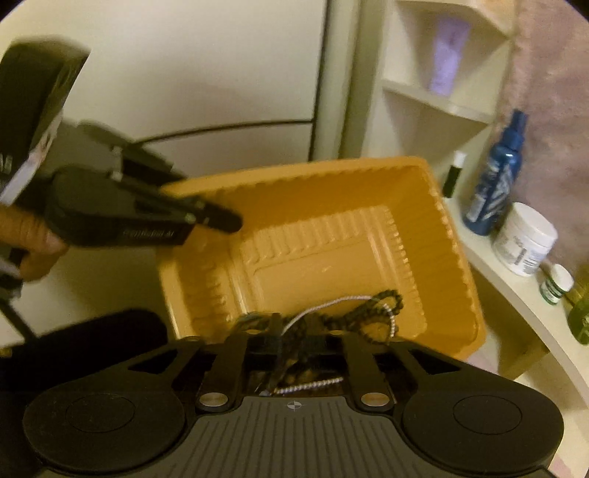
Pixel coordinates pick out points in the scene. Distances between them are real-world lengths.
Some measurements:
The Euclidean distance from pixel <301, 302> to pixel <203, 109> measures 15.2 in.
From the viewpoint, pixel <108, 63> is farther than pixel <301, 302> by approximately 2.0 in.
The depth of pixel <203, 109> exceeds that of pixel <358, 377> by 14.0 in.
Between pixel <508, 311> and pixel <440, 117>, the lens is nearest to pixel <508, 311>.
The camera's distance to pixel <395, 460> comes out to 1.4 in.
